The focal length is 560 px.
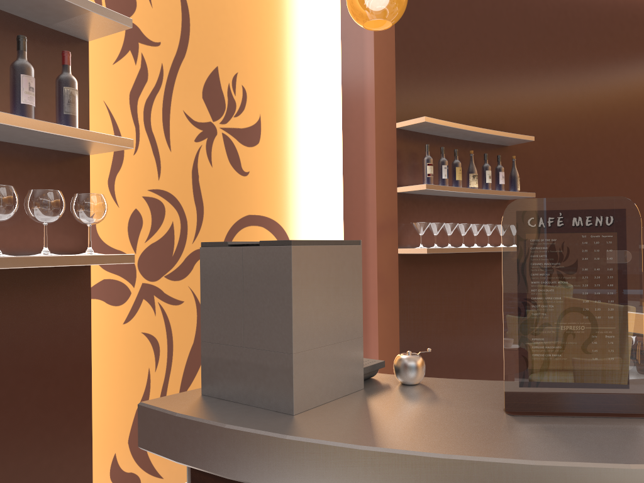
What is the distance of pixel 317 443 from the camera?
938mm

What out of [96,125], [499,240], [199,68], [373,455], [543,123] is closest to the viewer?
[373,455]

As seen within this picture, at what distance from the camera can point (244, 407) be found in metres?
1.14

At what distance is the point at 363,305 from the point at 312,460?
4067mm

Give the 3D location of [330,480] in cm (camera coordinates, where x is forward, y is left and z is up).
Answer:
(93, -1, -40)

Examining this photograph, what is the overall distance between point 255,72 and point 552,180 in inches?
108

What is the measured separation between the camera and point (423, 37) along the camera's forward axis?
405 centimetres

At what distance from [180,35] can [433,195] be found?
204 cm

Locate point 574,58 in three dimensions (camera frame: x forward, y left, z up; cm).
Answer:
(500, -226, 164)

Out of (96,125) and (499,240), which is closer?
(96,125)

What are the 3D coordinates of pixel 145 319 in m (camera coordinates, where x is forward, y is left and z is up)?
(3.22, 1.02, -0.45)

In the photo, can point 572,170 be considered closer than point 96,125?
No

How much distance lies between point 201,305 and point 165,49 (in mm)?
2568

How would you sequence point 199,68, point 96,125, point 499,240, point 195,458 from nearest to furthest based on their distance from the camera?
point 195,458
point 96,125
point 199,68
point 499,240

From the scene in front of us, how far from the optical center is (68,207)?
2.09m

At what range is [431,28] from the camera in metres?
4.11

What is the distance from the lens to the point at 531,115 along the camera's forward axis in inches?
187

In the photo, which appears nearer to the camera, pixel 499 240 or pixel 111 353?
pixel 111 353

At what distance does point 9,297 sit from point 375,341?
136 inches

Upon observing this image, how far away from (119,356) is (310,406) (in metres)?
2.28

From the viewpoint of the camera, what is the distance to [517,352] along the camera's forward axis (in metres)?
1.08

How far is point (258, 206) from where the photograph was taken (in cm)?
389

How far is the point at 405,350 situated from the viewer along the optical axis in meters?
3.87
